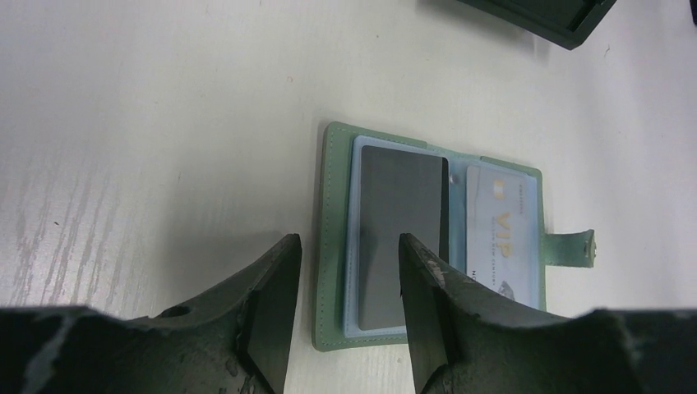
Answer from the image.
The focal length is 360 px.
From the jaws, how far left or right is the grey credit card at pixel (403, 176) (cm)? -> right 2.7
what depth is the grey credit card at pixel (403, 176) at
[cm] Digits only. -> 17.7
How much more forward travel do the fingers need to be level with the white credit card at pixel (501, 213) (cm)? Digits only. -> 4.3
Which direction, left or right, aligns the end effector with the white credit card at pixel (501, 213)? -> right
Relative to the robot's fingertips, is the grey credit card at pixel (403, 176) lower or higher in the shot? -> higher
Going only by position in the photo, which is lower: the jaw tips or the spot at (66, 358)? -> the spot at (66, 358)
